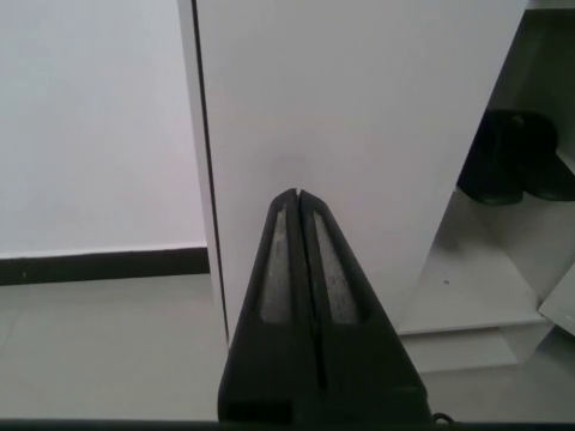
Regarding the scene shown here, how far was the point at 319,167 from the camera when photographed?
1.222 ft

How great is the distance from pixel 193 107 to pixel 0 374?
67.5 cm

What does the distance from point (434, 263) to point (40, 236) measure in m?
0.748

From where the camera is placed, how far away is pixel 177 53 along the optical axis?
0.561 m

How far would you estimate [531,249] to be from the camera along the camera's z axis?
670 millimetres

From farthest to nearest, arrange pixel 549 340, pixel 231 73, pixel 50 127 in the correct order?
pixel 549 340 → pixel 50 127 → pixel 231 73

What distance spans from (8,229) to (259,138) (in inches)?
25.39

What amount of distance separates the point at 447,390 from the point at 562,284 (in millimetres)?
263

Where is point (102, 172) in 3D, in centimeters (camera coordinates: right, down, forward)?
(-32.7, -7.5, 67.3)

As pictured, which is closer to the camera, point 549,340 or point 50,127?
point 50,127

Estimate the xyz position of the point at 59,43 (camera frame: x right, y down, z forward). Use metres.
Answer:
(-0.323, -0.243, 0.535)

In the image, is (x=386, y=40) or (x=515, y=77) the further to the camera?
(x=515, y=77)

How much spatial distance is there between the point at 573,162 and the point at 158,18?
2.004 ft

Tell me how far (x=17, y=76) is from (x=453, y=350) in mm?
851

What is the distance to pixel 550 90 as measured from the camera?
24.26 inches

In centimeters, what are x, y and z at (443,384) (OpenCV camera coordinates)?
(27.6, 30.1, 70.3)

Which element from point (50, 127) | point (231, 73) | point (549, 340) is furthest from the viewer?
point (549, 340)

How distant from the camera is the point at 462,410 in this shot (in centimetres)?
67.3

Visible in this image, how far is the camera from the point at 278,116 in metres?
0.332

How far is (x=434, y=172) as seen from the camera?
0.401 m

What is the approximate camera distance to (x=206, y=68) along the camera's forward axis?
29.4 cm

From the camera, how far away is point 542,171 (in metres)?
0.519
